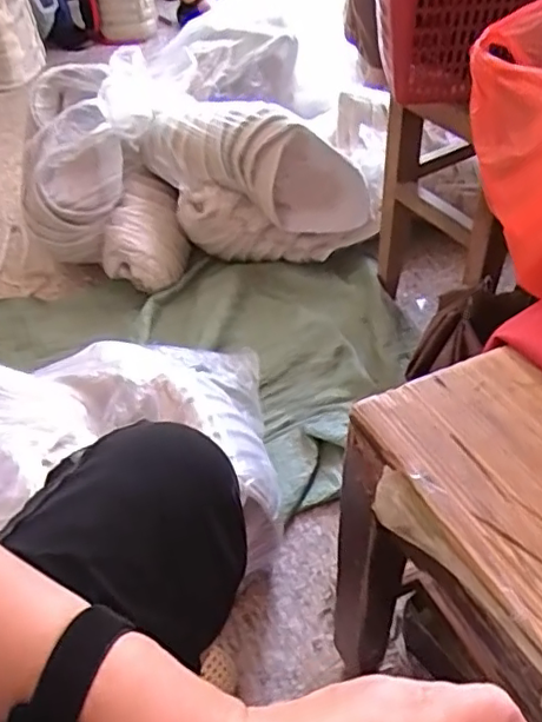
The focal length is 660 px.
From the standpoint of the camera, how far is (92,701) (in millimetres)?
263

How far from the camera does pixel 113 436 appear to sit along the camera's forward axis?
48.8 cm

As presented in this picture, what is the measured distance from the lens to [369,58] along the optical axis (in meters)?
1.645

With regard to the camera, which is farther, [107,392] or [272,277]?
[272,277]

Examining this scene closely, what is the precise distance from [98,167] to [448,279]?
0.663 metres

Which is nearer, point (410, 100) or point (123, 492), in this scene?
point (123, 492)

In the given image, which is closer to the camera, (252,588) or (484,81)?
(484,81)

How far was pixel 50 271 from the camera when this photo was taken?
1.243m

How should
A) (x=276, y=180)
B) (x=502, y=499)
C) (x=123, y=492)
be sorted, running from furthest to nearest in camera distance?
1. (x=276, y=180)
2. (x=123, y=492)
3. (x=502, y=499)

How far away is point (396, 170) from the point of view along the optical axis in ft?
3.297

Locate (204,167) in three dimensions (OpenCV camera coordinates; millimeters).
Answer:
(-120, -347, 1189)

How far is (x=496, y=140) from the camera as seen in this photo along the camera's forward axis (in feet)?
1.772

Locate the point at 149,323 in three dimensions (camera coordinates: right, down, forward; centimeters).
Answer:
(-20.8, -6.4, 112.6)

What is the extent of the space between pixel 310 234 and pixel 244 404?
36.3 cm

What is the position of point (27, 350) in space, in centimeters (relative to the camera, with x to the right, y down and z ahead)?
(-41.1, -1.8, 110.8)

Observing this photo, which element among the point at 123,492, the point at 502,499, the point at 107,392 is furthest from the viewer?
the point at 107,392

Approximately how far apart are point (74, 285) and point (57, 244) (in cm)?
9.5

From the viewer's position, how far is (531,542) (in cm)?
37.3

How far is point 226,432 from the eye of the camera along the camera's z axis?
31.45 inches

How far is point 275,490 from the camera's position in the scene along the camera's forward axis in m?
0.779

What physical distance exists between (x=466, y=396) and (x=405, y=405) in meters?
0.042

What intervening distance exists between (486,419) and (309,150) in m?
0.796

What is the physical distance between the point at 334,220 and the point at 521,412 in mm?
818
